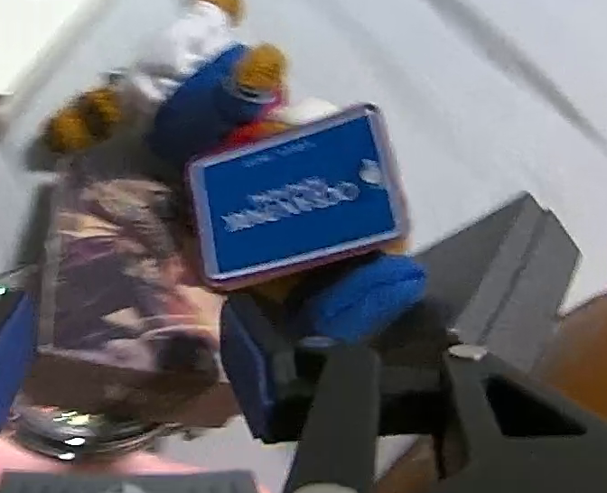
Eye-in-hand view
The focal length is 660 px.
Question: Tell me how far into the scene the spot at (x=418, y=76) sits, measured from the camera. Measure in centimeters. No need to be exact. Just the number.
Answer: 35

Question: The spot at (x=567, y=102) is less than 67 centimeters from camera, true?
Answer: yep

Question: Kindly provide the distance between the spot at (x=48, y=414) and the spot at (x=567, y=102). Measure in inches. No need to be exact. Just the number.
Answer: 14

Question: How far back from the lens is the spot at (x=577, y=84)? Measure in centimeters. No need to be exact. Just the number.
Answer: 42

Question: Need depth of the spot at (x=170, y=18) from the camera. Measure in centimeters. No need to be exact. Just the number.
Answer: 28

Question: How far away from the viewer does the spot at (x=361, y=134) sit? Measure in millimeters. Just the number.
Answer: 192

